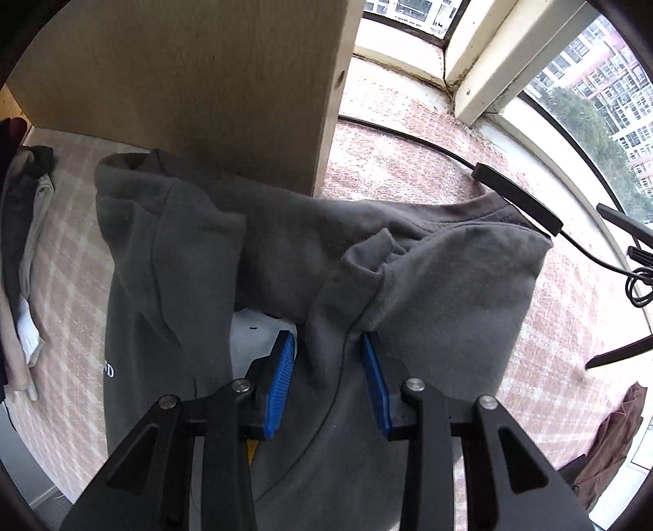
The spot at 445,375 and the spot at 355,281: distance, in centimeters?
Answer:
About 6.3 centimeters.
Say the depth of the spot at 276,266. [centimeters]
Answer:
The spot at 276,266 sits about 11.1 centimeters away.
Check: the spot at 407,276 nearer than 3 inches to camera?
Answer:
no
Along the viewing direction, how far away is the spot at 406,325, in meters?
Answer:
That's 0.109 meters.
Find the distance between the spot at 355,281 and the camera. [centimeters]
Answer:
10.7 centimeters from the camera.
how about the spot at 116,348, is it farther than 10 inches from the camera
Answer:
no
